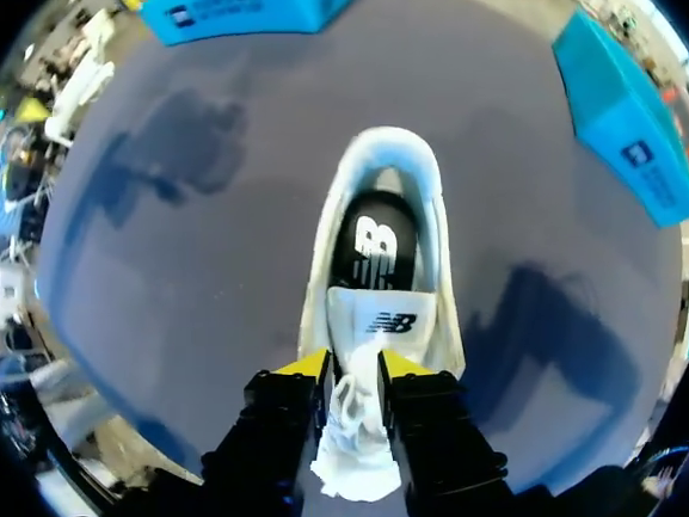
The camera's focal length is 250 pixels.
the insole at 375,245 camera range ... 177 millimeters
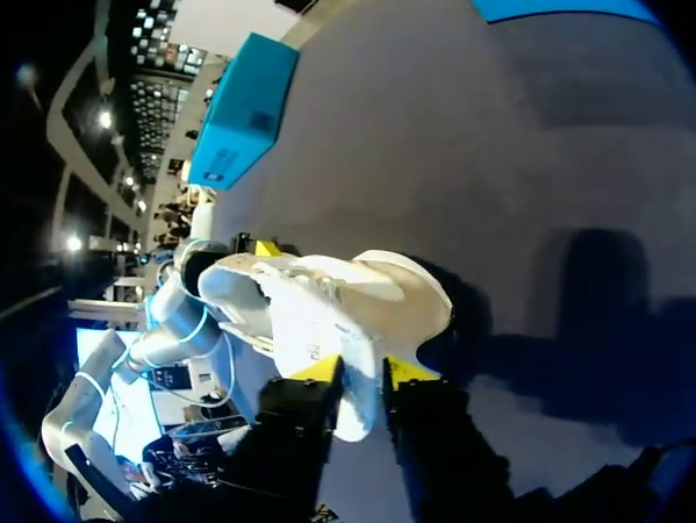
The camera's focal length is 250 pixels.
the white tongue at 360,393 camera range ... 99 millimeters
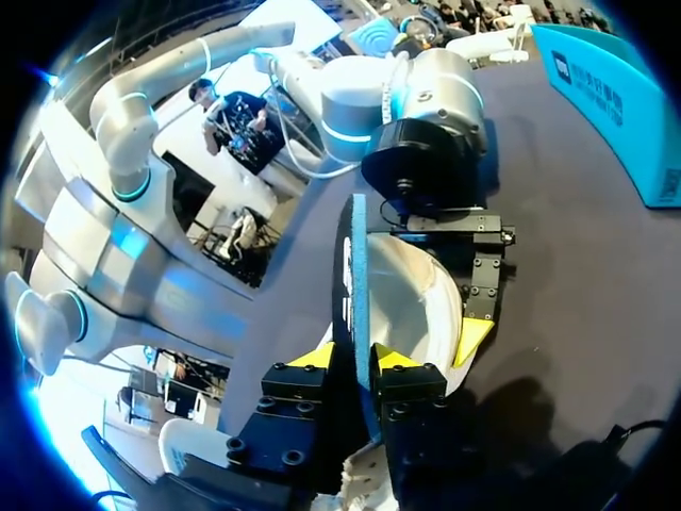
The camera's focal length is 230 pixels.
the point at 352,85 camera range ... 198 millimeters
